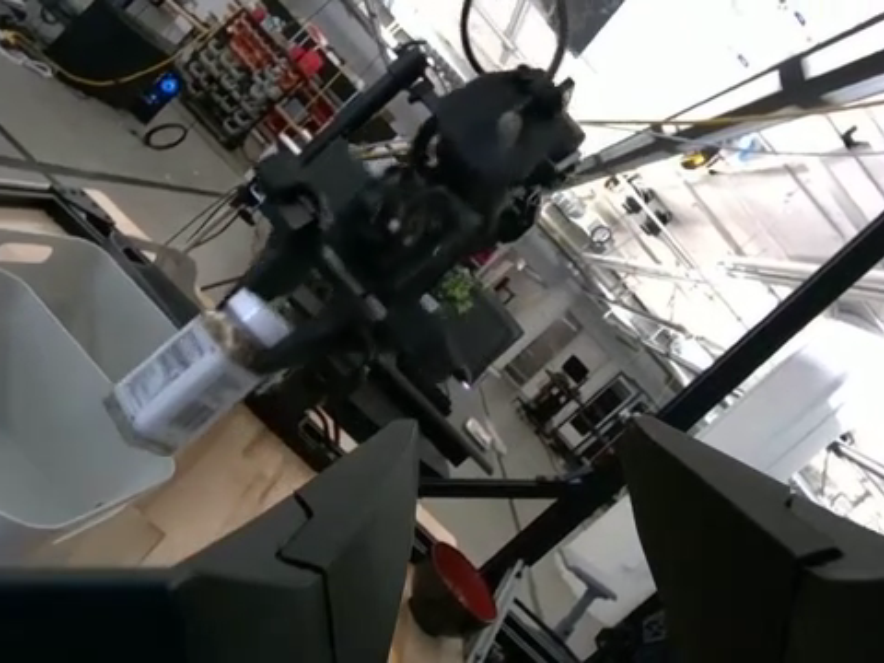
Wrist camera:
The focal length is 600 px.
In the left-right direction, the jar at (177, 380) is displaced from the claw by 19cm left.
The remaining forward travel before the fingers are even with the jar at (177, 380) is 23cm.
